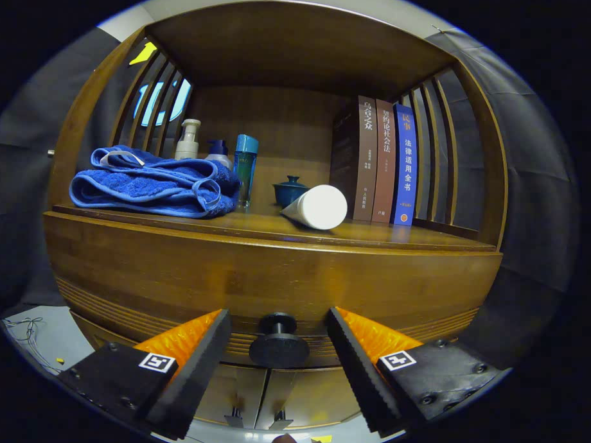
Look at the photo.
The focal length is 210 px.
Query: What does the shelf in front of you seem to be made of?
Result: The shelf seems to be made of varnished brown wood.
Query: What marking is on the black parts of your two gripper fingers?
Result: Black-and-white square tags.
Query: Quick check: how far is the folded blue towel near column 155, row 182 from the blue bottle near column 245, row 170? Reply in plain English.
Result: Best guess: 206 millimetres.
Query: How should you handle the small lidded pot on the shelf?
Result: Gently, keeping it upright so the lid stays on.
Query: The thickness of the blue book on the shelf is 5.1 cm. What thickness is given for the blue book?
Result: 5.1 cm
